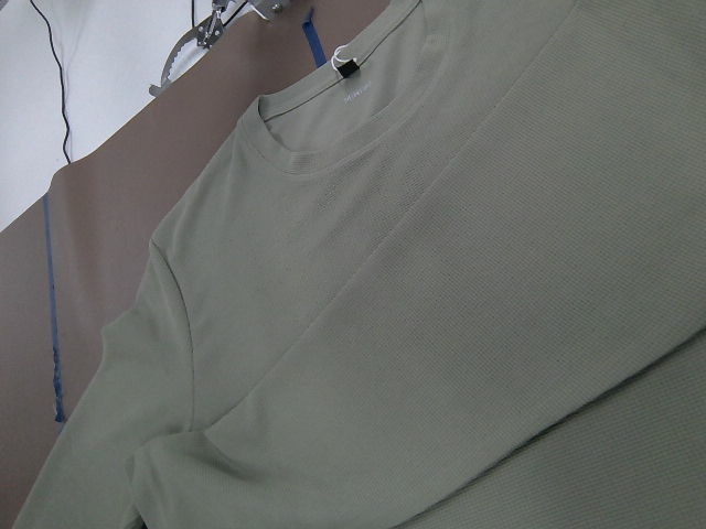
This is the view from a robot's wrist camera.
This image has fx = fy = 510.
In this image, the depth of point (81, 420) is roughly 49.8 centimeters.
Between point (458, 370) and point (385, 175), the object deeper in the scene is point (385, 175).
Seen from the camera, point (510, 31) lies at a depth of 34.2 centimeters.
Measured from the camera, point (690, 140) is 27.3 centimeters away.
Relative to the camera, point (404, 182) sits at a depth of 36.2 centimeters.
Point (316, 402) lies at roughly 36.0 centimeters from the camera.
